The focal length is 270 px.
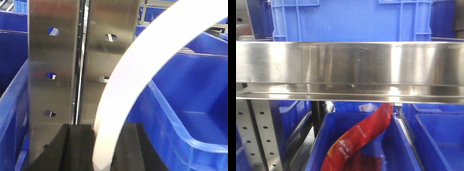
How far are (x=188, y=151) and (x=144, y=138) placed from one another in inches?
7.57

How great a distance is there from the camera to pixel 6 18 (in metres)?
1.035

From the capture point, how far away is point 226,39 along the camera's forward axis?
3.774ft

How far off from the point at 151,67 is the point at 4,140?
23.0 cm

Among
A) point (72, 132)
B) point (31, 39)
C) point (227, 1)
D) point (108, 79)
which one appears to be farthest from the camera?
point (108, 79)

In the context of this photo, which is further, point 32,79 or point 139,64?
point 32,79

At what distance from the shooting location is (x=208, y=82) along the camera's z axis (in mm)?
728

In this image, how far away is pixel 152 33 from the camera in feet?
0.308

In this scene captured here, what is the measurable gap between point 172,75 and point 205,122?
146 millimetres

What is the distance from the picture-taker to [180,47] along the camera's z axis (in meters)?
0.093

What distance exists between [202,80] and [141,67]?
0.667m

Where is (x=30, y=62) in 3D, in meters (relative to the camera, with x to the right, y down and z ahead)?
(-0.080, -0.022, 0.250)

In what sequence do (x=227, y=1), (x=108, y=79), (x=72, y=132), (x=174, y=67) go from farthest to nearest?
(x=174, y=67) → (x=108, y=79) → (x=72, y=132) → (x=227, y=1)

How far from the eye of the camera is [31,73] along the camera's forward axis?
0.253 meters

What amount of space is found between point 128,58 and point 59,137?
0.042 metres

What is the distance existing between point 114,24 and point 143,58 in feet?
0.558

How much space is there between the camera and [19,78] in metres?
0.330

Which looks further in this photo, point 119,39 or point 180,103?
point 180,103

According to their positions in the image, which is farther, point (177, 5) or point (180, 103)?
point (180, 103)

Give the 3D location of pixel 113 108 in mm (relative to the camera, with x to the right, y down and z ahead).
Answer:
(0, 9, 100)

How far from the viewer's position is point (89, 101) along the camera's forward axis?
0.971ft

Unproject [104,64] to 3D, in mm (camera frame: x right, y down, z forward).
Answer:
(-9, -22, 271)

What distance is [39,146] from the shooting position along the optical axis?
1.172 ft
